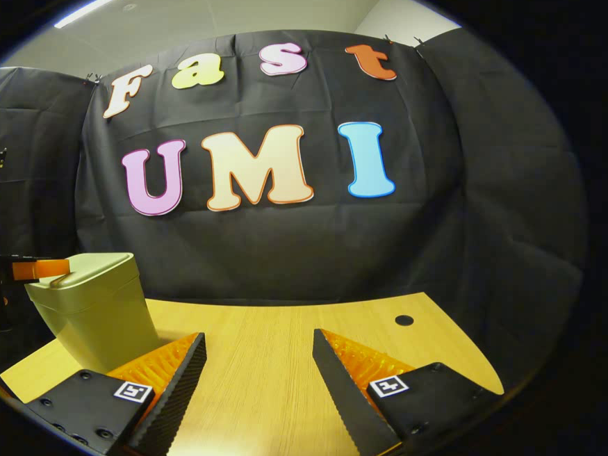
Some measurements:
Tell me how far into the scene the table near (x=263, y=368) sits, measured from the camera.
370 millimetres
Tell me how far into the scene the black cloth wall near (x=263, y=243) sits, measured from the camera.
771 millimetres
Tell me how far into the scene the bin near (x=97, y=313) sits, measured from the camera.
208 millimetres
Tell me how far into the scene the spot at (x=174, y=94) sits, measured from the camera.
695 millimetres
